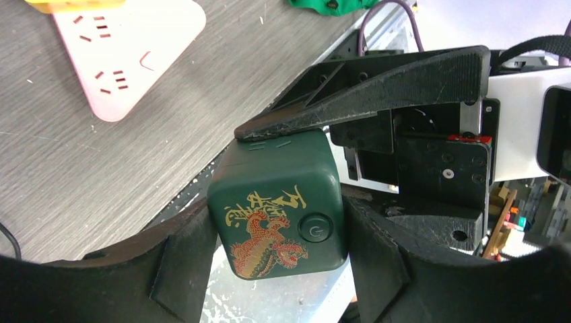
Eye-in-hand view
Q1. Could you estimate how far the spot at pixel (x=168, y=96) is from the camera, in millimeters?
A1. 313

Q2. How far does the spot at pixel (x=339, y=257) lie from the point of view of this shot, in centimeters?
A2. 12.9

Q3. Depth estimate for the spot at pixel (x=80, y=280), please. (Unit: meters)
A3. 0.049

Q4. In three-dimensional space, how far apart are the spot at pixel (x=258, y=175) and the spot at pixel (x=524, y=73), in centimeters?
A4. 13.6

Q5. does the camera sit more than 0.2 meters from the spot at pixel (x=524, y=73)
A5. No

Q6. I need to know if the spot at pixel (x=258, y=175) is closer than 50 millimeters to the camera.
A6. No

